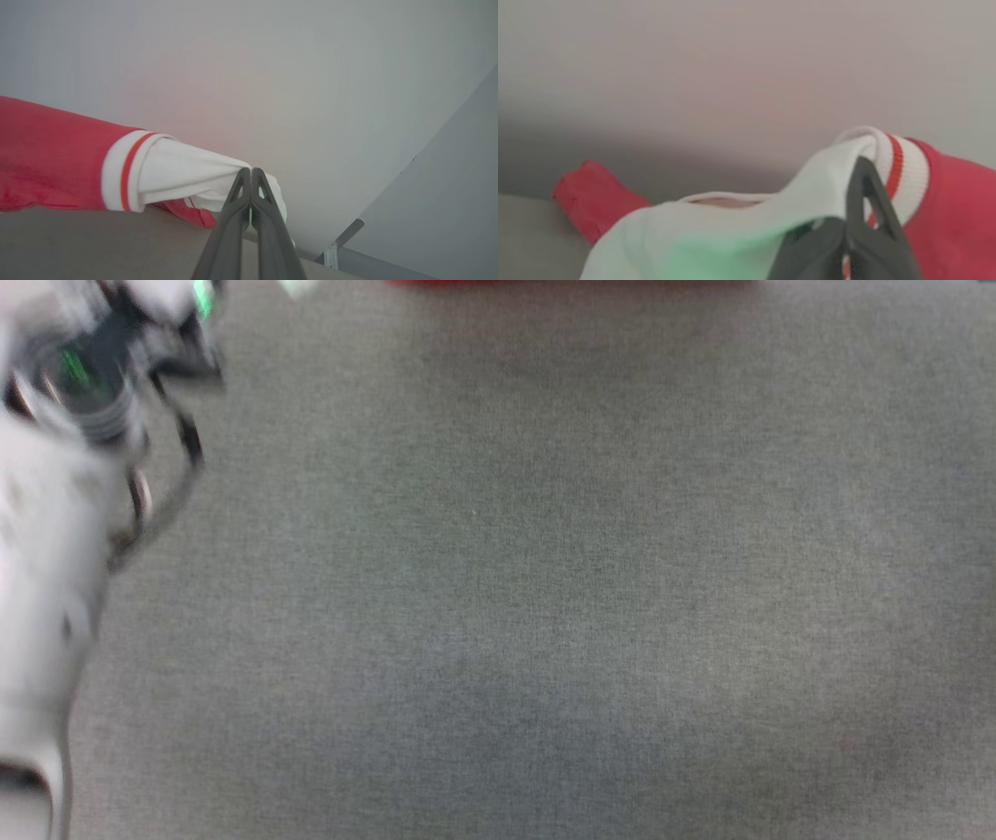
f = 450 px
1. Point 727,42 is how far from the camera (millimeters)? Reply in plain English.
Along the camera's viewing axis, point 727,42 is 380 mm out.
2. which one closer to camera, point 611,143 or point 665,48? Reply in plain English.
Out of point 611,143 and point 665,48, closest to the camera is point 665,48.
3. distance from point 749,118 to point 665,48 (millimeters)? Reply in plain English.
The vector from point 749,118 to point 665,48 has a length of 111 mm.
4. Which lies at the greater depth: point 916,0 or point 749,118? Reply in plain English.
In this photo, of point 916,0 and point 749,118, the more distant one is point 749,118.
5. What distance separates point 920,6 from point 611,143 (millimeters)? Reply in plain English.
A straight line from point 920,6 to point 611,143 would be 312 mm long.
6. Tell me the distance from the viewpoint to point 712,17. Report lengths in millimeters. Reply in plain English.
The depth at point 712,17 is 361 mm.
